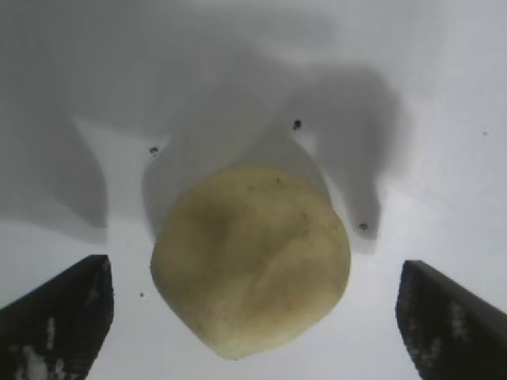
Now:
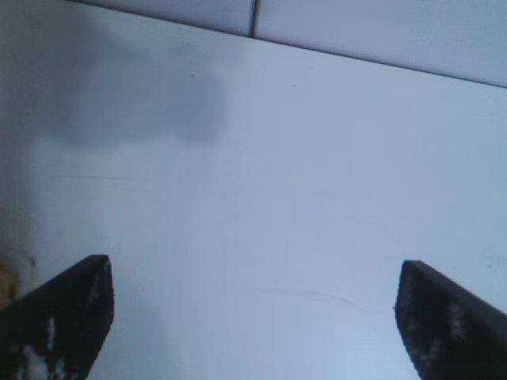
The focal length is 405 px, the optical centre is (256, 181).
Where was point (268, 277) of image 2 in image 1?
out of view
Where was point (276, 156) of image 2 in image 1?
out of view
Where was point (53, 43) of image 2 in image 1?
out of view
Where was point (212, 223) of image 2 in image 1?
out of view
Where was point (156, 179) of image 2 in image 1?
out of view
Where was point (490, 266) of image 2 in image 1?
out of view
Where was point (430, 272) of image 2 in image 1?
on the gripper
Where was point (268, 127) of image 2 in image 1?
out of view
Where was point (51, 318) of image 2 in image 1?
on the gripper
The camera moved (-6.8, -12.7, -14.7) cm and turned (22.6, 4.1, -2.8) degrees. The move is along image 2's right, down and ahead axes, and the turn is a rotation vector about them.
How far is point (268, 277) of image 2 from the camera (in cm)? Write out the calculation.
In image 1: out of view, so can't triangulate
Estimated depth ≈ 27.1 cm
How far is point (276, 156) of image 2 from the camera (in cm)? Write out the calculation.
In image 1: out of view, so can't triangulate
Estimated depth ≈ 27.3 cm
